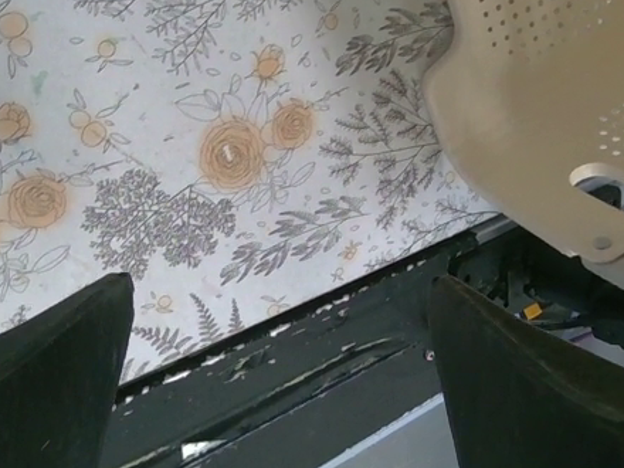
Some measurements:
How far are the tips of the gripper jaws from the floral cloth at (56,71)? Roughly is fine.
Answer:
approx 19 centimeters
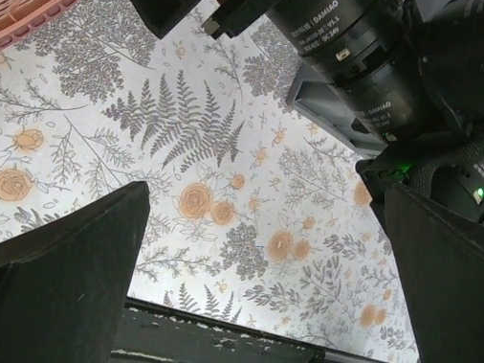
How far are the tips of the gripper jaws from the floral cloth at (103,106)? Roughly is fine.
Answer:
approx 28 centimeters
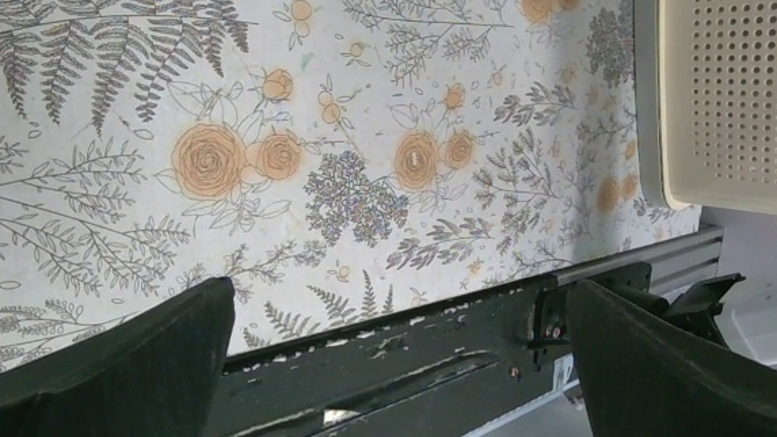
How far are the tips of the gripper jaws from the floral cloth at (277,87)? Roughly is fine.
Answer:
approx 21 centimeters
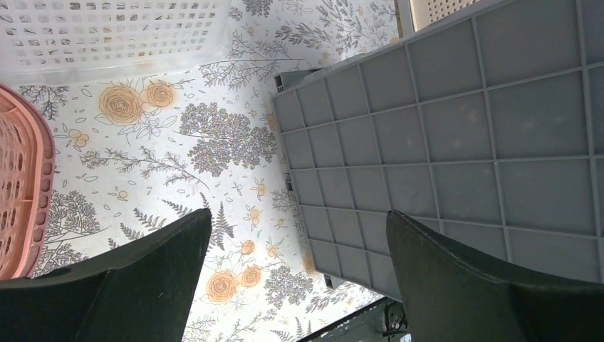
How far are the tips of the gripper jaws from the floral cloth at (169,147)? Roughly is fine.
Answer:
approx 25 centimeters
